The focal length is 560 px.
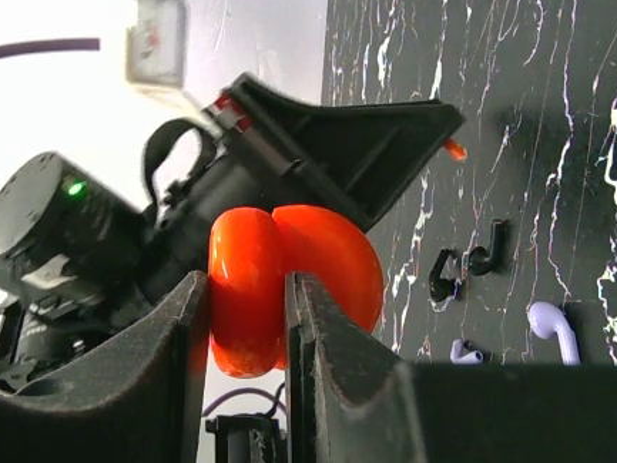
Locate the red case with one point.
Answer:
(325,269)

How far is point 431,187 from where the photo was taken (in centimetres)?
37.9

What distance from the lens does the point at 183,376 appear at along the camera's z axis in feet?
0.32

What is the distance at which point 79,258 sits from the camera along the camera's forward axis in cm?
24.7

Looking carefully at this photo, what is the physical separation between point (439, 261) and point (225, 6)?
51.0 cm

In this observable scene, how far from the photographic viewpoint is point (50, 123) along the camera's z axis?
0.72 metres

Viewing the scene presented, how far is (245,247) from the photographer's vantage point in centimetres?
14.3

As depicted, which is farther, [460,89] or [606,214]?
[460,89]

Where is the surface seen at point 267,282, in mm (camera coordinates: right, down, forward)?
(-11, 13, 142)

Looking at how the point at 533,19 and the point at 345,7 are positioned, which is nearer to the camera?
the point at 533,19

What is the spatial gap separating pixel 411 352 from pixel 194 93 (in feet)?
1.57

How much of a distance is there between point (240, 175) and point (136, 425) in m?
0.22

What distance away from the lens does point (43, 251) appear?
23.8 centimetres

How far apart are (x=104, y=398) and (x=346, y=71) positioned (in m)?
0.58

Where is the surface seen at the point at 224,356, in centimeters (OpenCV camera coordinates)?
(-2.2, 3.3, 14.6)

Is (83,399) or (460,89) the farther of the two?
(460,89)

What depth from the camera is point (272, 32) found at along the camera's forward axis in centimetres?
72.6

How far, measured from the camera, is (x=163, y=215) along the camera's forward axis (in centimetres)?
29.4
